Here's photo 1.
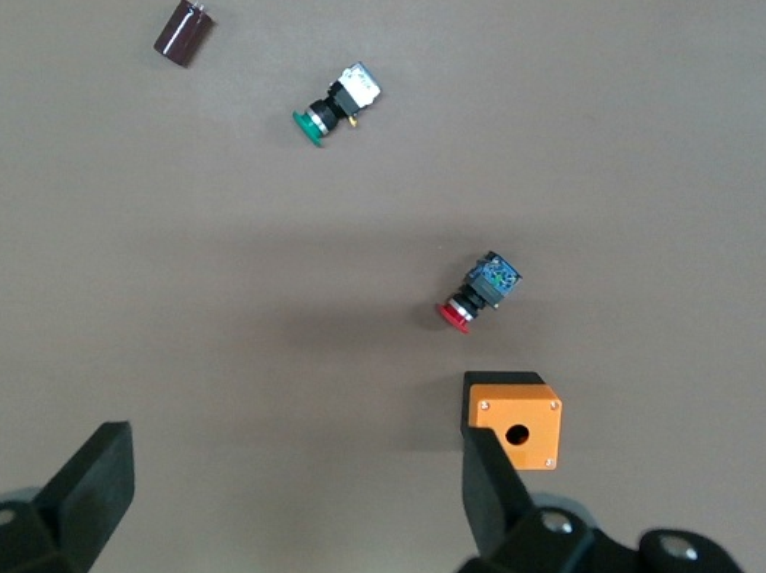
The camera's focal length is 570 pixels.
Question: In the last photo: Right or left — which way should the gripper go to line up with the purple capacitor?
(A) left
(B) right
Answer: (A) left

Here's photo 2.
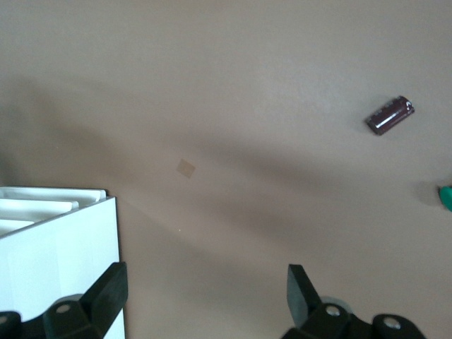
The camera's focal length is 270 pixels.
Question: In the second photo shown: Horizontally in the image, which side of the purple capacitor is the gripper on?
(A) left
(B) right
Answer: (A) left

